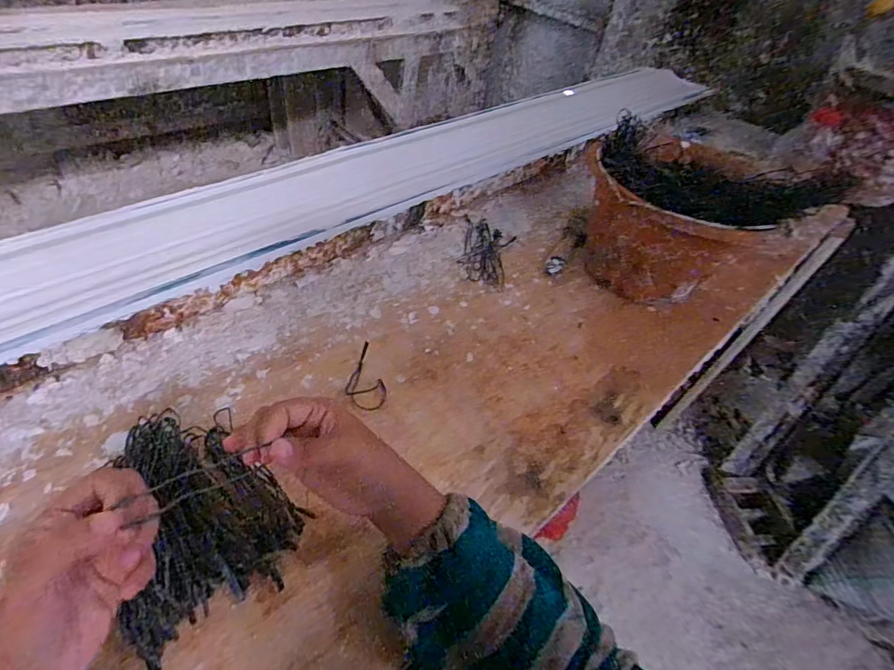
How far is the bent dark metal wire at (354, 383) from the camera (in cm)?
52.7
